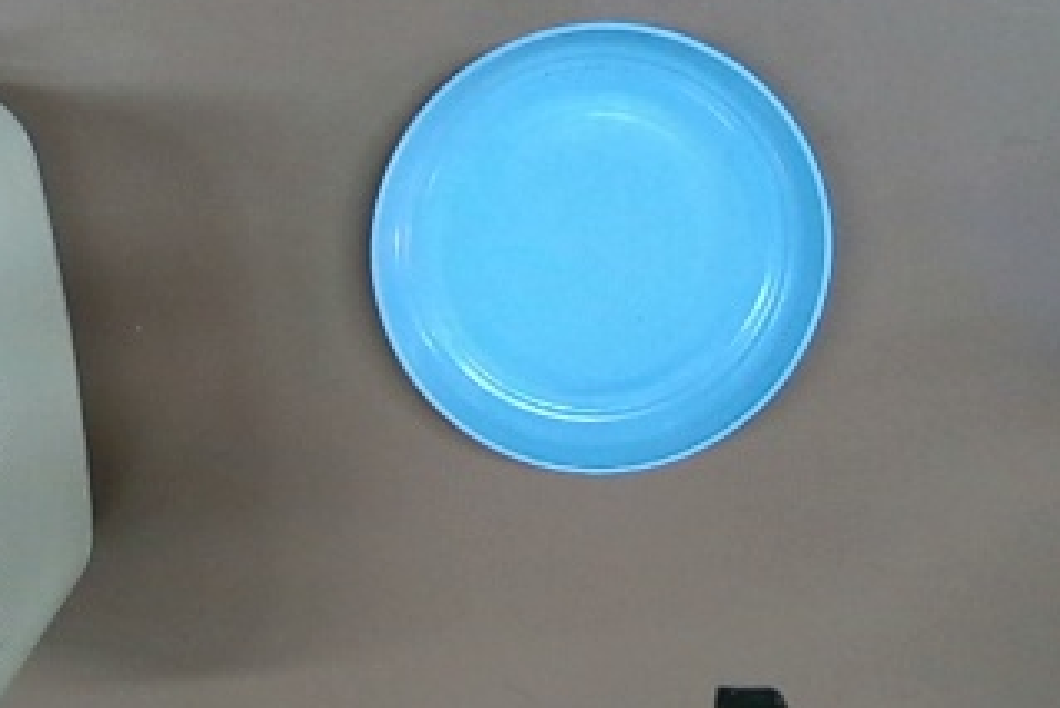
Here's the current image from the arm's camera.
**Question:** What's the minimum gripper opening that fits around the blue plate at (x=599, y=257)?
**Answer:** 0.198 metres.

